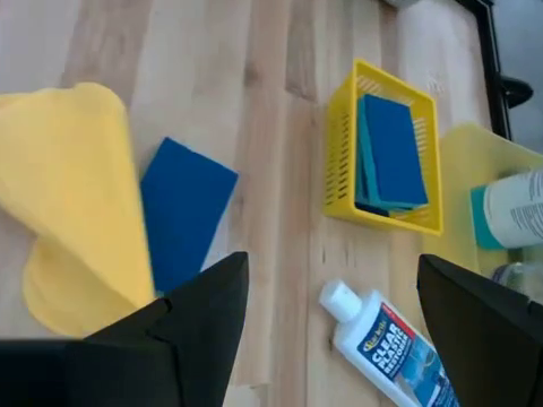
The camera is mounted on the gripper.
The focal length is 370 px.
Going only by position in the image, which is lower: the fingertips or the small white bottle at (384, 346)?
the small white bottle at (384, 346)
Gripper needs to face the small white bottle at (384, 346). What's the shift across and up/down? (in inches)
2.4 right and 6.4 down
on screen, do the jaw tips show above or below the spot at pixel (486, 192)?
below
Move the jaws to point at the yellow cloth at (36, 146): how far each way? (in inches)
6.6 left and 0.5 up
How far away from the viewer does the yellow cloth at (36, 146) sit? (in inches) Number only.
8.6
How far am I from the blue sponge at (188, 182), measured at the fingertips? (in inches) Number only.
7.6
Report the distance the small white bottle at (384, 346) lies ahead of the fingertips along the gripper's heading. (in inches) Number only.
6.0
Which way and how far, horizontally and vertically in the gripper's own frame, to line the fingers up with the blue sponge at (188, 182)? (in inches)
3.7 left and 1.0 down
